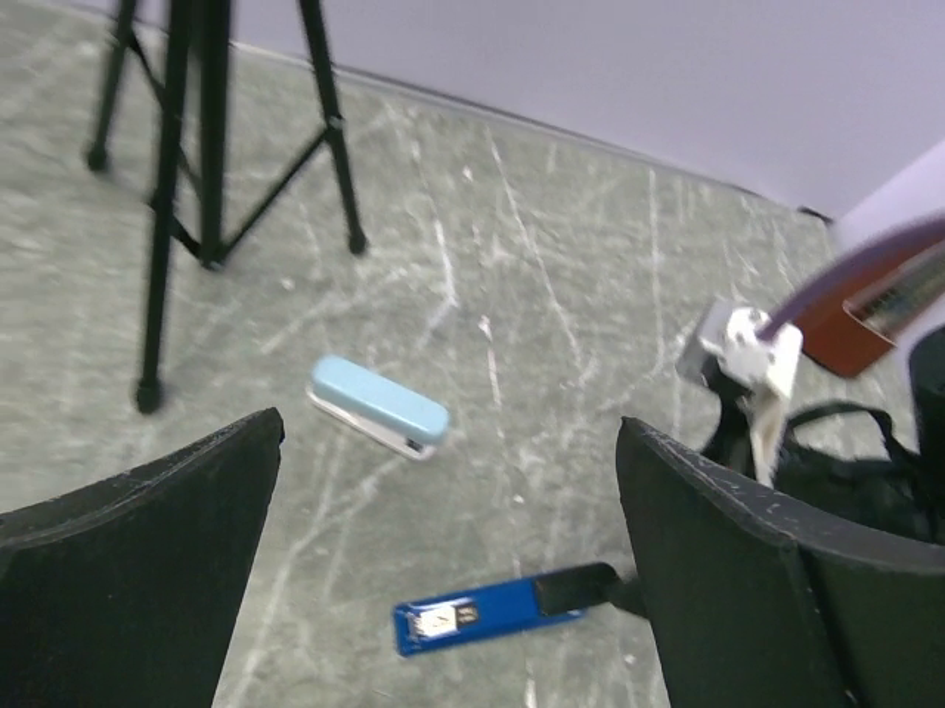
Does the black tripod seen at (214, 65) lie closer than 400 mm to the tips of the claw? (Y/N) Y.
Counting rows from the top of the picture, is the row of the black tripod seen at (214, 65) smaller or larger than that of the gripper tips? Smaller.
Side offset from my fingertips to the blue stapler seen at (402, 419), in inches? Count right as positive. -1.7
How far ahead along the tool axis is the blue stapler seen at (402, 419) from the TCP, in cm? 14.3
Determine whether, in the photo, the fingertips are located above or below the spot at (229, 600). Above.
